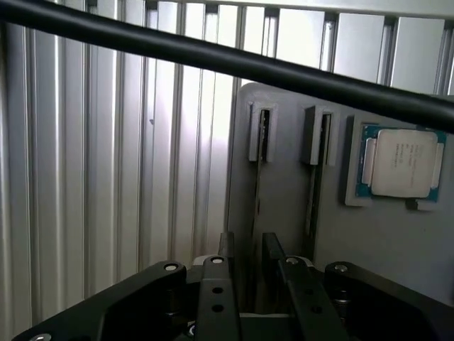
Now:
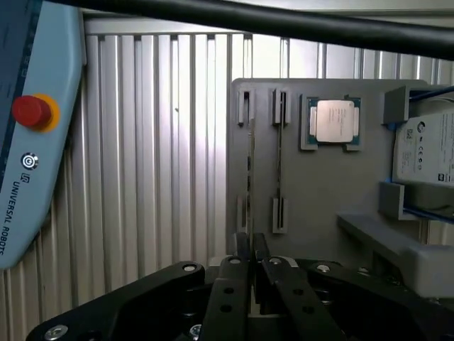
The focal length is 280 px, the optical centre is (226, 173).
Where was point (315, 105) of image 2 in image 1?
[374, 136]
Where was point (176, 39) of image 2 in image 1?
[156, 8]
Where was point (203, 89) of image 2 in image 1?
[195, 95]
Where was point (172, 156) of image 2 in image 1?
[142, 195]
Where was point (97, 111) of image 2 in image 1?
[25, 118]
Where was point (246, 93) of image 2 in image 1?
[265, 112]
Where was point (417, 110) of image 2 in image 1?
out of view
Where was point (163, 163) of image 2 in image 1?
[127, 205]
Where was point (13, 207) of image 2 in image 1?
out of view
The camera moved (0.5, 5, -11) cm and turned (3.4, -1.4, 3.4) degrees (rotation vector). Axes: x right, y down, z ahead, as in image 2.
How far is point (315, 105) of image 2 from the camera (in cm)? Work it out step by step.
Match in image 1: (374, 136)
Lens distortion: small
Without the rotation = (374, 136) rotated by (-3.4, 1.4, -3.4) degrees = (380, 143)
Shift in x = 380 − 315 = 65 px
Pixels from centre = 380 − 226 = 154 px
Depth = (focal length × move right − pixels from centre × move ahead) ÷ shift = (280 × 0.5 − 154 × (-11)) ÷ 65 = (140 − (-1694)) ÷ 65 = 1834 ÷ 65 = 28.2 cm
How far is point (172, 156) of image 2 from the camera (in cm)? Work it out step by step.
Match in image 1: (142, 195)
Lens distortion: small
Without the rotation = (142, 195) rotated by (-3.4, 1.4, -3.4) degrees = (151, 216)
Shift in y = 216 − 156 = 60 px
Pixels from centre = 216 − 173 = 43 px
Depth = (focal length × move down − pixels from centre × move ahead) ÷ shift = (280 × 5 − 43 × (-11)) ÷ 60 = (1400 − (-473)) ÷ 60 = 1873 ÷ 60 = 31.2 cm
